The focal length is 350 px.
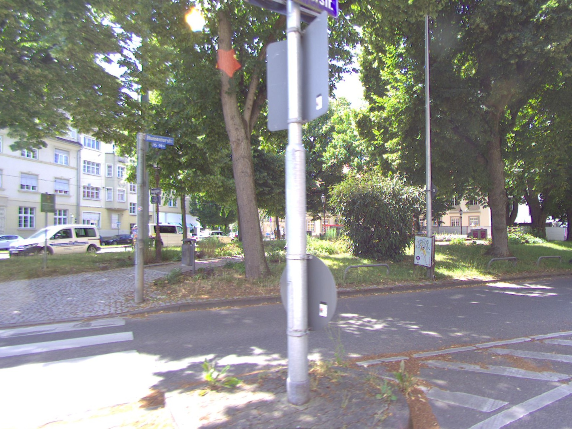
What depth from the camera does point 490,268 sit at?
38.7 feet

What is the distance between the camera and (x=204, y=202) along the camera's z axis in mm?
59863

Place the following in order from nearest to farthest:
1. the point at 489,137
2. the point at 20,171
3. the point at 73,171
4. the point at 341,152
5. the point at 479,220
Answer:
the point at 489,137, the point at 341,152, the point at 20,171, the point at 73,171, the point at 479,220

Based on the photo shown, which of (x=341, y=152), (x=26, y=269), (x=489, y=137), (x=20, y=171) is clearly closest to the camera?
(x=26, y=269)

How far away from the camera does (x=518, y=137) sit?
44.7 ft

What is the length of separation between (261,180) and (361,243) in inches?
591

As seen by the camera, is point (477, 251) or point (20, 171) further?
point (20, 171)

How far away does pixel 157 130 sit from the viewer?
8.93m

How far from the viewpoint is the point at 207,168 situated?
62.3 ft

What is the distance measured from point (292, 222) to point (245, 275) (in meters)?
6.38

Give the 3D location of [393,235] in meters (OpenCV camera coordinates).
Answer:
(3.97, 0.75, 12.72)

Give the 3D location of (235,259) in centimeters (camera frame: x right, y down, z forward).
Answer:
(-163, 139, 1154)

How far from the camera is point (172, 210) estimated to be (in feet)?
205

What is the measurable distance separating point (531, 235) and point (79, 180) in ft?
158

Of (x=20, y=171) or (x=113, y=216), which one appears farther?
(x=113, y=216)

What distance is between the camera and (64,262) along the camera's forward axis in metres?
10.5

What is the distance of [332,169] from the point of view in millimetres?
38193

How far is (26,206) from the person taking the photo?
39863 millimetres

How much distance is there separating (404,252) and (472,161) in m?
4.98

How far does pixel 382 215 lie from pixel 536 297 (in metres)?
5.53

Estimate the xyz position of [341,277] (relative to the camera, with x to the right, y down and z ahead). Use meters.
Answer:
(1.52, 1.63, 9.43)

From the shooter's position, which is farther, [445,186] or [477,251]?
[445,186]

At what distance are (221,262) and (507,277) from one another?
9.26 m
